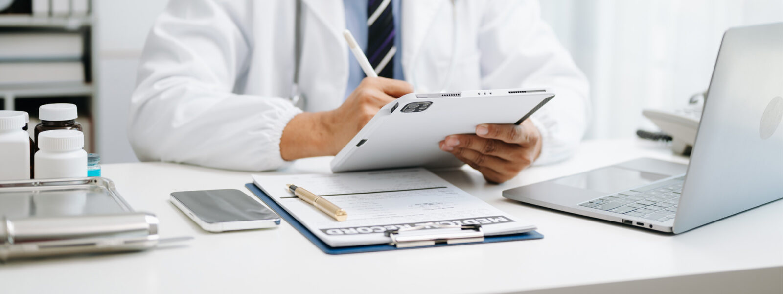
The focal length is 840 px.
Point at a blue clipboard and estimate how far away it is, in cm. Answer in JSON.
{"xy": [372, 246], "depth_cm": 79.3}
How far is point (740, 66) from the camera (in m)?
0.793
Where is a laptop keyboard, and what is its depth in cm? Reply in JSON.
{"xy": [644, 201], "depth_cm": 95.1}
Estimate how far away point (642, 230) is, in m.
0.870
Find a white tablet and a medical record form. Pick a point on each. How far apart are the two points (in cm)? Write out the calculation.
White tablet: pixel (431, 126), depth ~ 96.2 cm
Medical record form: pixel (384, 206), depth ~ 90.7 cm
Gap across the image ~ 10.1 cm
Depth gap = 96.2 - 90.7 = 5.5 cm
Total distance = sqrt(gap across the image**2 + depth gap**2) = sqrt(10.1**2 + 5.5**2) = 11.5 cm
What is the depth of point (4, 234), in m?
0.703
